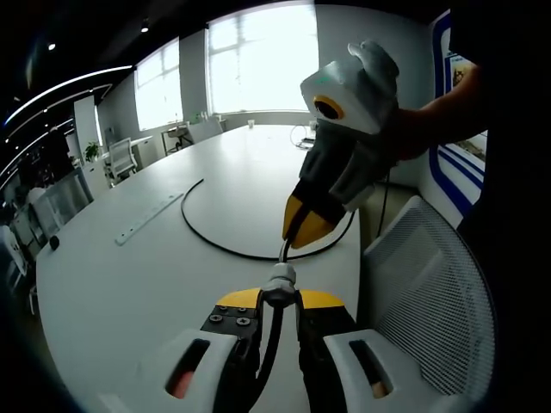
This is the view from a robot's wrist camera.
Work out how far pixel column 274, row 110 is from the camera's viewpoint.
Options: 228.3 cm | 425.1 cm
228.3 cm
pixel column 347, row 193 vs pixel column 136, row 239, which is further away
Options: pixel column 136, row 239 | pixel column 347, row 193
pixel column 136, row 239
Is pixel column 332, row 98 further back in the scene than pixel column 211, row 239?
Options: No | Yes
No
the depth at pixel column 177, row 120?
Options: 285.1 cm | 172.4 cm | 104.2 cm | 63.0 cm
285.1 cm
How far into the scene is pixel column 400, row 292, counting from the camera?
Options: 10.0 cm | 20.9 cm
20.9 cm
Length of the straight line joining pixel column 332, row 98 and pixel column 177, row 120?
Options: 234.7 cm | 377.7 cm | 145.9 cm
377.7 cm
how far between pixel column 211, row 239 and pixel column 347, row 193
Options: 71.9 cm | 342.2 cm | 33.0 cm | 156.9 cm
33.0 cm
